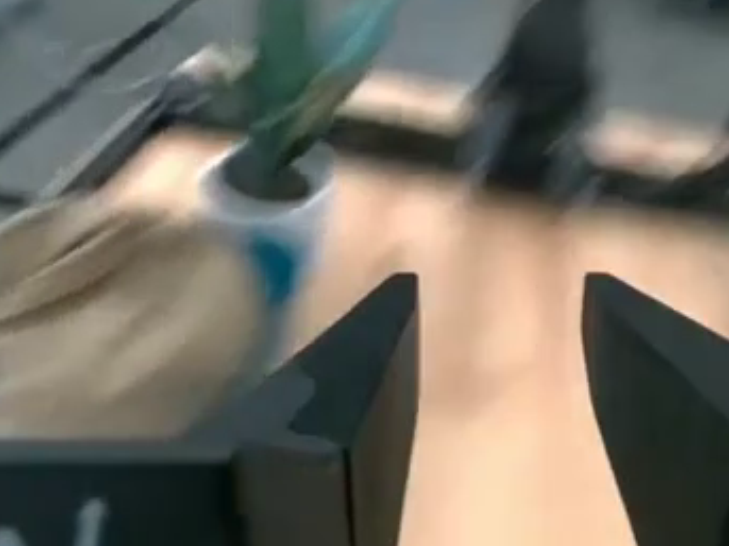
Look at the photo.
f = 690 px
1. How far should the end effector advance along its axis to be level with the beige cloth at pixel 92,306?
approximately 0.238 metres
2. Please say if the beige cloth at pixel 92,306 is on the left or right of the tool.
left
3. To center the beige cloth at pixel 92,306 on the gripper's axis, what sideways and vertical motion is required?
left 0.205 metres, down 0.135 metres
